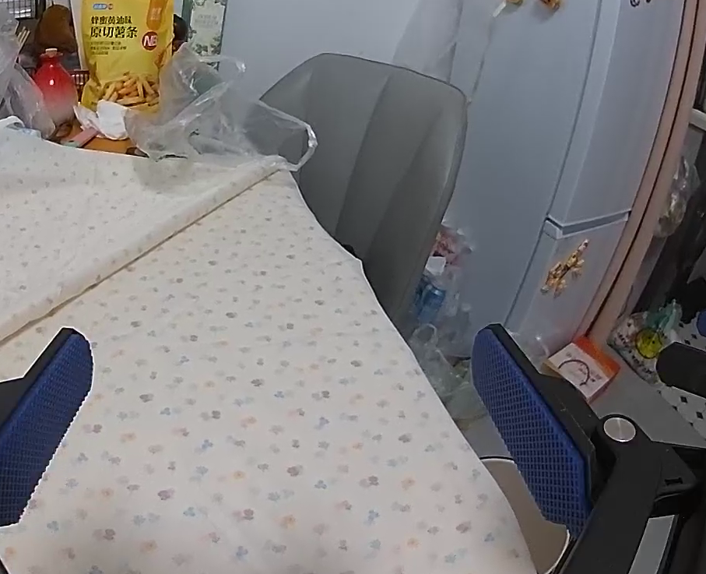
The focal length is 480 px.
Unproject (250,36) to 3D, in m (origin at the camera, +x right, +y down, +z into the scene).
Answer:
(-0.242, -0.611, 1.039)

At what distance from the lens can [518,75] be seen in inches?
44.24

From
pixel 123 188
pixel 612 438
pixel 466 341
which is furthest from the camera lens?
pixel 466 341

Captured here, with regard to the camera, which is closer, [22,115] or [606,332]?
[22,115]

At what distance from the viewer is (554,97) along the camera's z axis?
105.2 cm

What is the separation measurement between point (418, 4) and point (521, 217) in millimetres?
664

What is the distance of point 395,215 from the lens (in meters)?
0.87

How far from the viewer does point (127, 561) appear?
230 mm

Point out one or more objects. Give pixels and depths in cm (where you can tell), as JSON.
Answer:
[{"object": "crumpled clear plastic bag", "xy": [201, 120]}, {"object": "flowered cloth", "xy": [163, 322], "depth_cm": 40.6}, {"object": "white paper wad", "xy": [104, 120], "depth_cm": 74.3}, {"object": "yellow snack bag", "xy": [128, 42], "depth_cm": 73.4}]

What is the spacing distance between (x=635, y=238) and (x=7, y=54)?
5.600 feet

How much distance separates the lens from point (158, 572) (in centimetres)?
23.2

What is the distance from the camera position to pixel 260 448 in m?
0.33

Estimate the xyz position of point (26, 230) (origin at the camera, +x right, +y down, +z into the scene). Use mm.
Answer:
(-377, -53, 462)

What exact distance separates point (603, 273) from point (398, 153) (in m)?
0.96

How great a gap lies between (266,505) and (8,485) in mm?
249

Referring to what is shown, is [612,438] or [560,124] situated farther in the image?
[560,124]

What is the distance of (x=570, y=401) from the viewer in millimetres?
90

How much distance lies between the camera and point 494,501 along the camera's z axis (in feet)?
1.05
